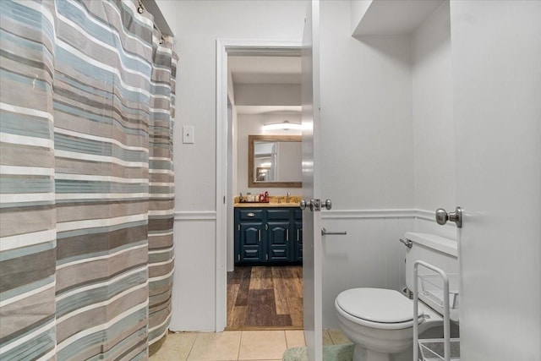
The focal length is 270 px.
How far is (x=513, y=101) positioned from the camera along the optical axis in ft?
2.12

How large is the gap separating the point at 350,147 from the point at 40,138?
1.69 meters

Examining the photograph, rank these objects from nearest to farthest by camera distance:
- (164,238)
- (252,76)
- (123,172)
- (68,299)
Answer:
(68,299)
(123,172)
(164,238)
(252,76)

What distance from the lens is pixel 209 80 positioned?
74.5 inches

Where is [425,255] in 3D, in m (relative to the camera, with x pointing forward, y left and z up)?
(1.48, -0.85, -0.41)

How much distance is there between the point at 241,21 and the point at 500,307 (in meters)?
2.05

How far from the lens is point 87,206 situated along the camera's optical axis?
0.99m

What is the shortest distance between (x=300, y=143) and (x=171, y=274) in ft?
9.18

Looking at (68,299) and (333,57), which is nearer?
(68,299)

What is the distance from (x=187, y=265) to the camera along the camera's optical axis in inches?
73.3

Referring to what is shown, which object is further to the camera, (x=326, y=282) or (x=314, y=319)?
(x=326, y=282)

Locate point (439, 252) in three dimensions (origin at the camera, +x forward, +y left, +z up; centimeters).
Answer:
(137, -85, -36)

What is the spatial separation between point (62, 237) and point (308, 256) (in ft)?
3.64

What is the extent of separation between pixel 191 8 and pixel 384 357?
2421 mm

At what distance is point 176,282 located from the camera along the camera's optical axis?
1856 mm

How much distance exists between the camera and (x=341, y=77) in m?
1.92

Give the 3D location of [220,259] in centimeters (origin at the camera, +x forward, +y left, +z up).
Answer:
(187, 35, -54)

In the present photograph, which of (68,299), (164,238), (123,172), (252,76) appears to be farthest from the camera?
(252,76)

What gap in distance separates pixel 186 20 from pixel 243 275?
2.57 meters

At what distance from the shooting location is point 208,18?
1903 mm

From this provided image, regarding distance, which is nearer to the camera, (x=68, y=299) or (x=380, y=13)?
(x=68, y=299)

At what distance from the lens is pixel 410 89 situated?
6.34ft

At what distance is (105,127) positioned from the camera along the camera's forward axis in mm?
1068
